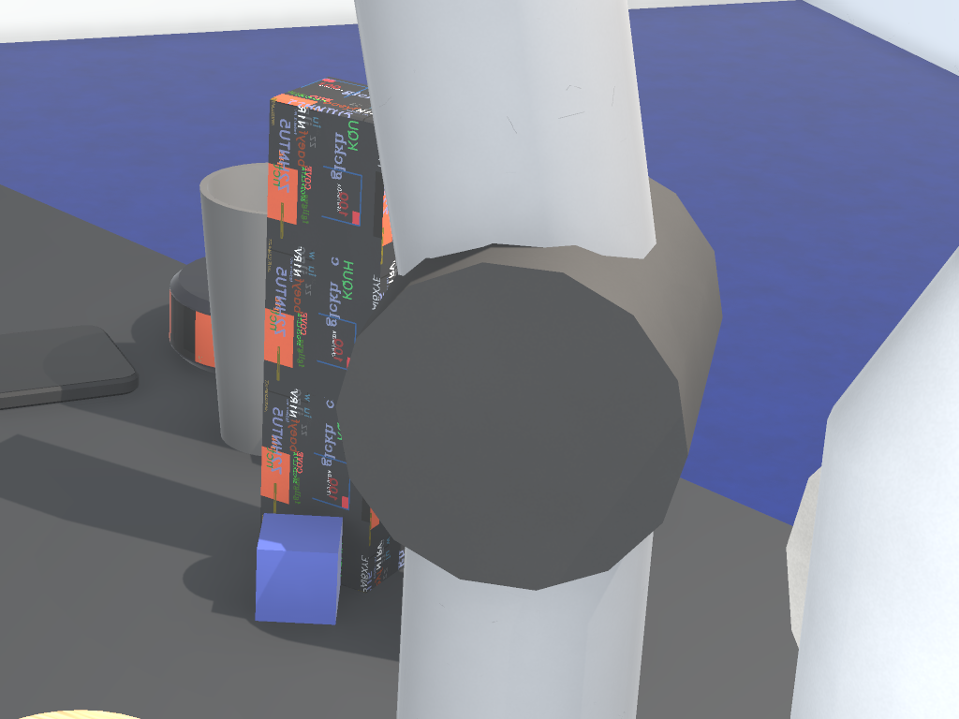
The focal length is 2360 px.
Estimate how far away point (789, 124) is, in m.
3.98
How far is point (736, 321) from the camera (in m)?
3.13
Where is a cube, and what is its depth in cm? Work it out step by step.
Position in the image: (299, 568)
Opposite edges: (295, 621), (301, 515)
Span in the image = √((301 − 295)² + (621 − 515)²) = 106 px
Actual span ≈ 4.1 cm
Depth = focal length × actual span / span in the image = 2360 × 4.1 / 106 = 91.3 cm
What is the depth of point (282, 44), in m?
4.27
